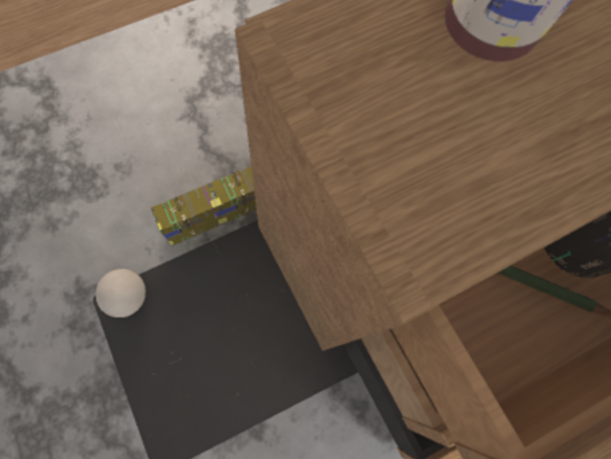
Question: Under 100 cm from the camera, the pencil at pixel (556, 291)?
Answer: yes

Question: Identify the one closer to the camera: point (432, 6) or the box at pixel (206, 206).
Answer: point (432, 6)

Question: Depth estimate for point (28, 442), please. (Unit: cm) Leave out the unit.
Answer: 67.7

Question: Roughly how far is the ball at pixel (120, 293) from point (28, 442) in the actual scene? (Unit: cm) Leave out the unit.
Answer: 23.5

